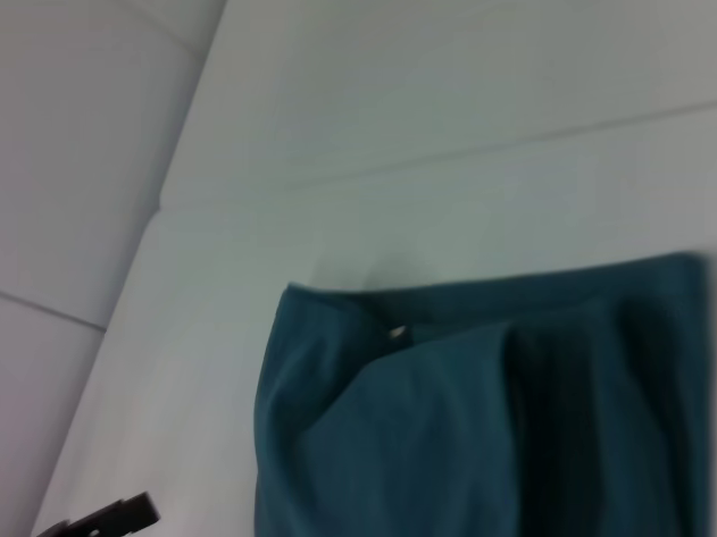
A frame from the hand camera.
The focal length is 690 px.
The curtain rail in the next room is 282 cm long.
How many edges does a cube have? Twelve edges
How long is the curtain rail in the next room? The curtain rail is 282 cm long.
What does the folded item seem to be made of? It seems to be made of fabric.
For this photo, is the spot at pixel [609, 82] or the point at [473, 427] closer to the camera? the point at [473, 427]
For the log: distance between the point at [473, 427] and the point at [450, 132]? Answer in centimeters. 25.3 cm
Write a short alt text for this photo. Slightly blurry close view of a crumpled dark teal cloth on a pale surface.
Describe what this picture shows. A piece of dark teal material with folds lies on a pale surface with thin seams, and a small black part pokes in at the bottom left corner.
